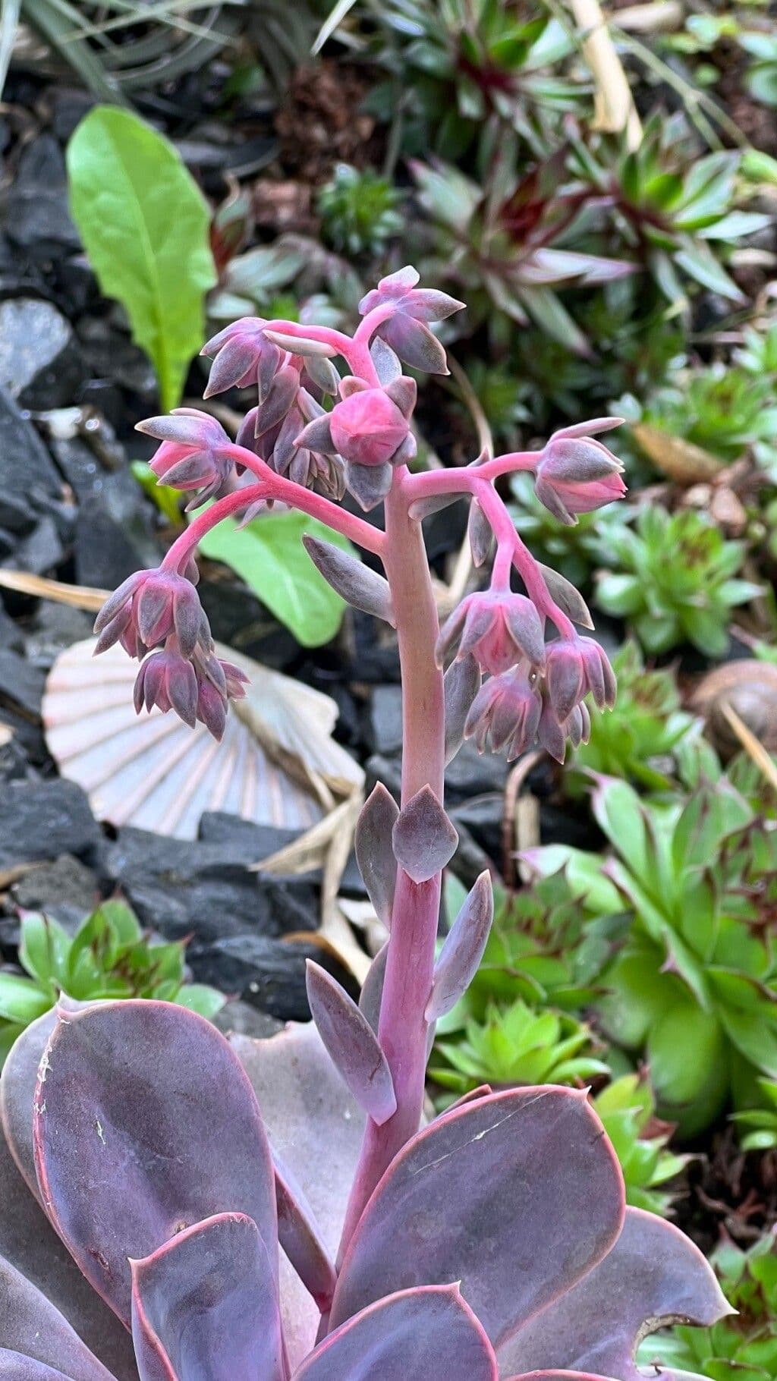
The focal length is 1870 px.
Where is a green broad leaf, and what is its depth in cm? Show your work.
Location: (143, 235)
Edge pixels: (104, 105), (178, 401)
Apparent size = √((178 − 104)² + (401 − 105)²) = 305 px
Real size ≈ 10.5 cm
Distance = focal length × real size ÷ apparent size = 1870 × 10.5 ÷ 305 = 64.4 cm
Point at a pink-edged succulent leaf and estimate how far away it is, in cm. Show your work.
Location: (305, 1146)
Edge pixels: (297, 1025), (297, 1365)
Apparent size = 1365 − 1025 = 340 px
Real size ≈ 7.7 cm
Distance = focal length × real size ÷ apparent size = 1870 × 7.7 ÷ 340 = 42.4 cm
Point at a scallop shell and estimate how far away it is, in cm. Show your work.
Location: (187, 759)
Edge pixels: (43, 721), (360, 776)
Apparent size = √((360 − 43)² + (776 − 721)²) = 322 px
Real size ≈ 10.1 cm
Distance = focal length × real size ÷ apparent size = 1870 × 10.1 ÷ 322 = 58.7 cm
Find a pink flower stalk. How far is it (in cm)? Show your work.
Location: (404, 599)
Edge pixels: (370, 293), (395, 1370)
Apparent size = √((395 − 370)² + (1370 − 293)²) = 1077 px
Real size ≈ 20.0 cm
Distance = focal length × real size ÷ apparent size = 1870 × 20.0 ÷ 1077 = 34.7 cm
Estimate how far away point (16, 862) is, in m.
0.530
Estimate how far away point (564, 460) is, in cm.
33.9
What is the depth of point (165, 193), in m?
0.643
